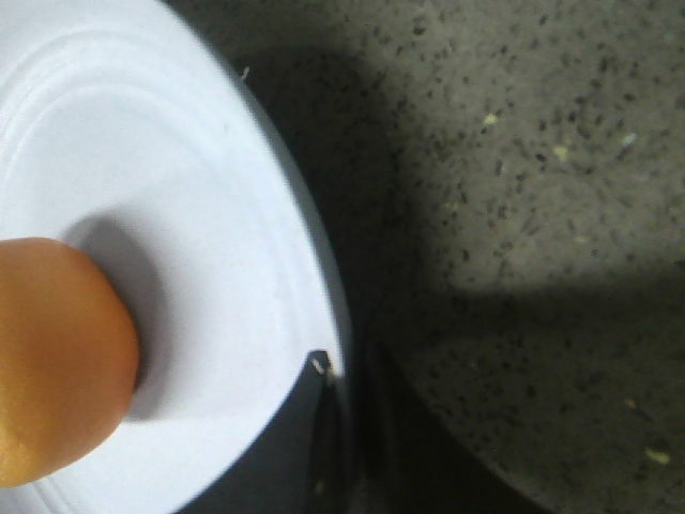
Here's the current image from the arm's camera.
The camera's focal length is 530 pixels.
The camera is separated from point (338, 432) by 9 cm.
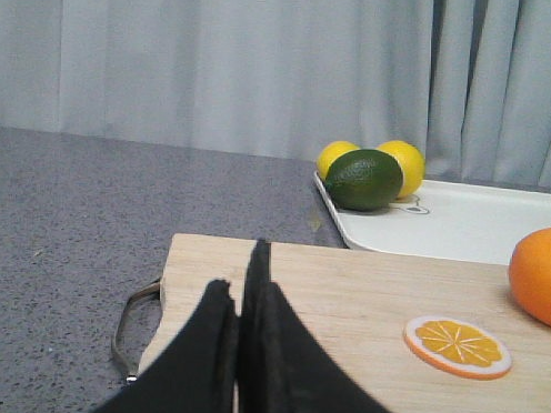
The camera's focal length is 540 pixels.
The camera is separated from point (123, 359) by 28 cm.
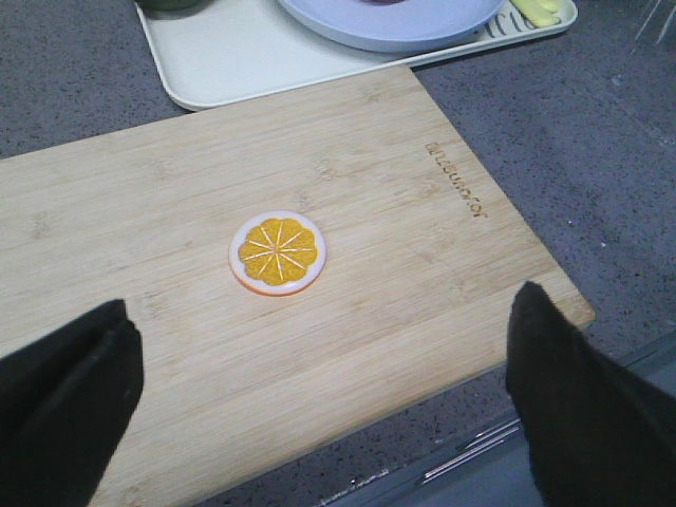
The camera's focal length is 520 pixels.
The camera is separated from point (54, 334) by 8 cm.
